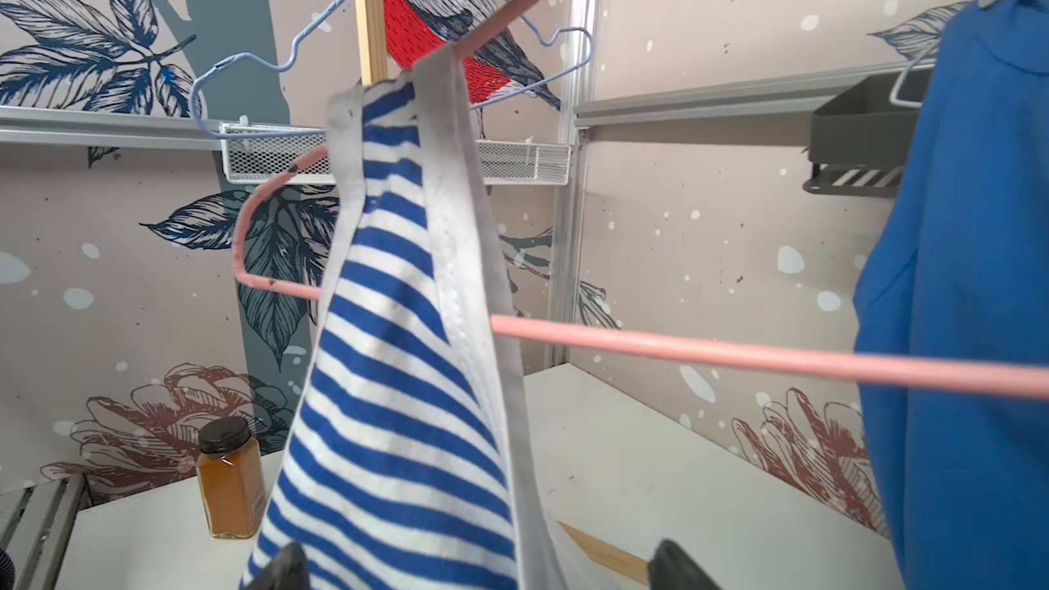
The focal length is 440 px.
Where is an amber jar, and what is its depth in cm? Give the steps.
Location: (230, 486)
Edge pixels: (220, 418), (241, 538)
Size in pixels = √((241 − 220)² + (538 − 418)²) = 122 px
True size ≈ 11.3 cm
Depth = focal length × true size ÷ size in pixels = 440 × 11.3 ÷ 122 = 40.8 cm
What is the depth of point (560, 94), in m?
0.738
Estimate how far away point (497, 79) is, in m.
0.673
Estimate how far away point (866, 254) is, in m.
0.483
